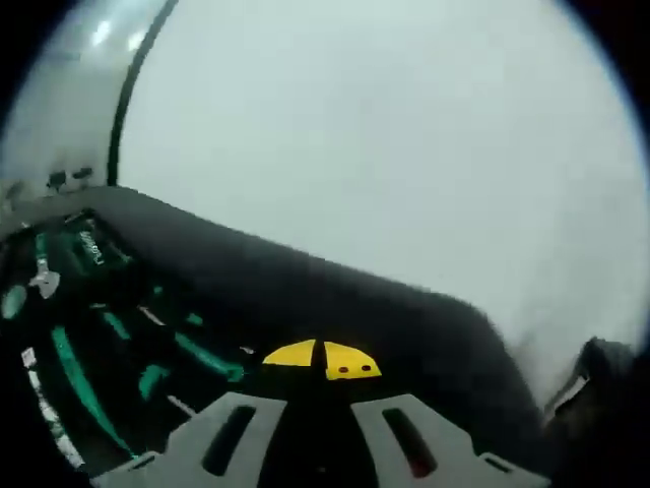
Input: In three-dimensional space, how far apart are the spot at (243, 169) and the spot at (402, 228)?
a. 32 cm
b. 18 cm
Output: a
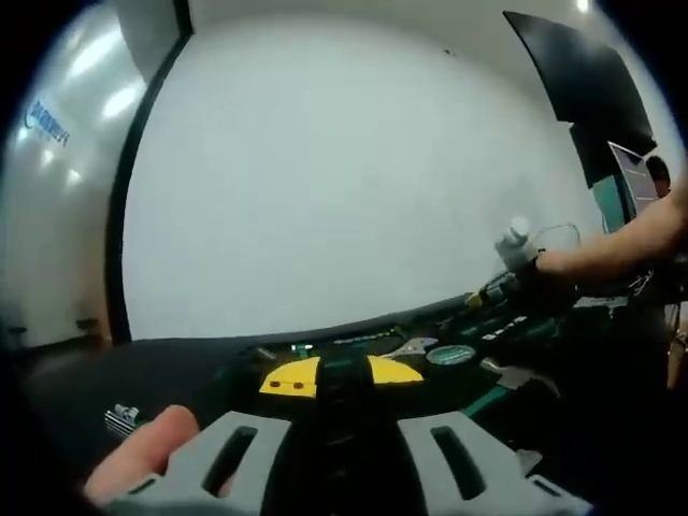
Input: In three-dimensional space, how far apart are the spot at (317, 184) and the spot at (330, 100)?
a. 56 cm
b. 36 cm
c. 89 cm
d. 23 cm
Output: b
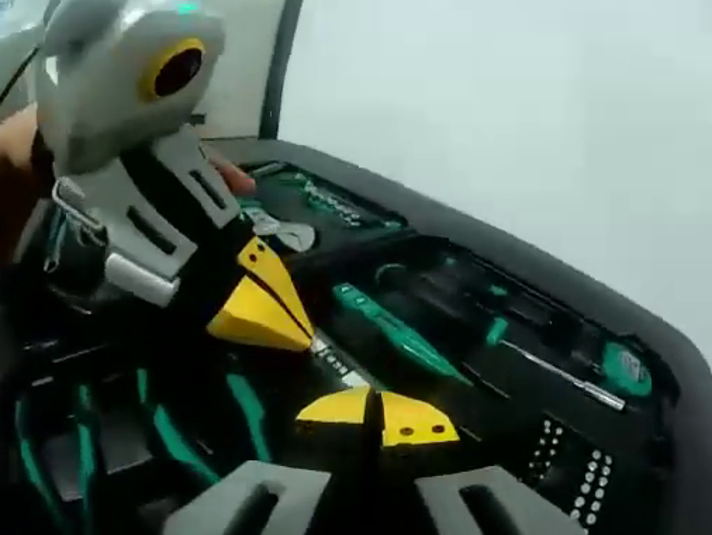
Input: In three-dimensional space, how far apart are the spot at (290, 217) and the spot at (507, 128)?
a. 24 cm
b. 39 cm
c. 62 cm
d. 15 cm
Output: b
